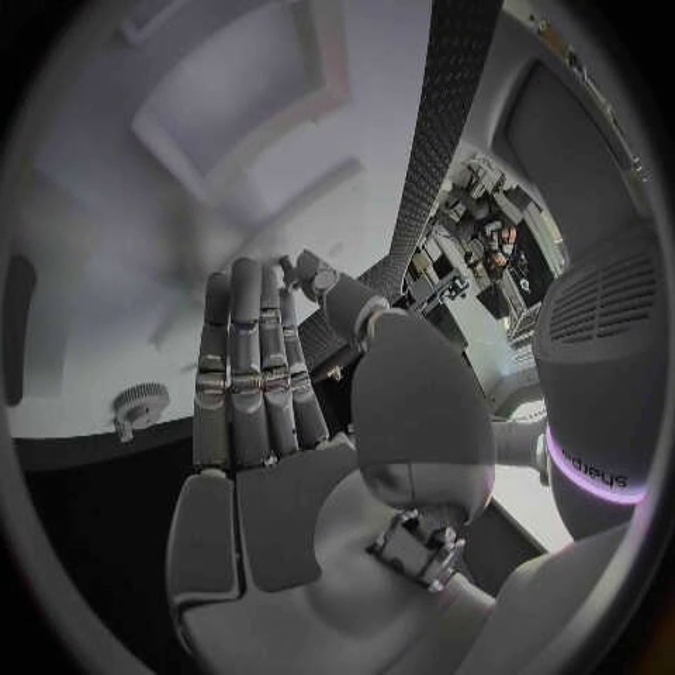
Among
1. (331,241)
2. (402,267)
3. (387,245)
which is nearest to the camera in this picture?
(331,241)

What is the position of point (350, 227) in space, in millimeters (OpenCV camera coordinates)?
(16, -75, 151)

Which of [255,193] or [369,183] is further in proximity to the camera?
[369,183]

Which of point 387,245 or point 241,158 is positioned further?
point 387,245

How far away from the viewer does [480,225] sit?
1.763 metres

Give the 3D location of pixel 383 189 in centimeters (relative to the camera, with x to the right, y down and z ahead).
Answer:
(4.2, -9.8, 13.5)

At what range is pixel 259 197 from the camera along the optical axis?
0.084 m

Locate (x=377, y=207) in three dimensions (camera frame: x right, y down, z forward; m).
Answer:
(0.041, -0.093, 0.151)

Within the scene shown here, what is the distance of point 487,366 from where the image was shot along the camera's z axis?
297.7 cm

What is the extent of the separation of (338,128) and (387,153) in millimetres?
49

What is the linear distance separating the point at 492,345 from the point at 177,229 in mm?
4218

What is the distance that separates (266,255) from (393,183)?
0.374 ft

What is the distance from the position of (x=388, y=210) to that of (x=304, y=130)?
122 millimetres

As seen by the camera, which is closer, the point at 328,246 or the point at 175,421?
the point at 328,246

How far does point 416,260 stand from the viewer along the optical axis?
1.353 metres

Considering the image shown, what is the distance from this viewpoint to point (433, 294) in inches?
50.83

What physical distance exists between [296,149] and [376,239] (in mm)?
144

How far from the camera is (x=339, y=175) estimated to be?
0.100 meters

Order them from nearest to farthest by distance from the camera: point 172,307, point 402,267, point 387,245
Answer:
point 172,307, point 387,245, point 402,267

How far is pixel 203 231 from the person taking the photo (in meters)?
0.077

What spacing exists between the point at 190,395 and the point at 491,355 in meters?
4.258

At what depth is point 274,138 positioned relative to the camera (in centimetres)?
6.4

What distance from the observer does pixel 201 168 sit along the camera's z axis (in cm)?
5.4
